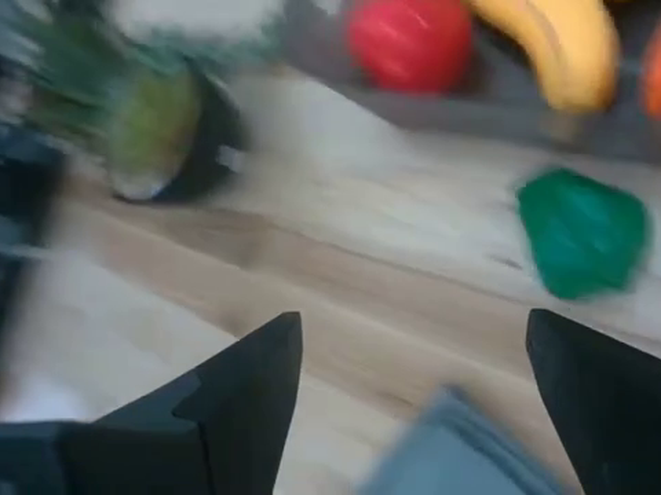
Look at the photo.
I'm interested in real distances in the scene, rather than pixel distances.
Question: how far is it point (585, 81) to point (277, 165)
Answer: 0.193 metres

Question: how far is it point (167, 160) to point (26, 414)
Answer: 0.323 metres

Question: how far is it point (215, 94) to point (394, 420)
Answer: 0.223 metres

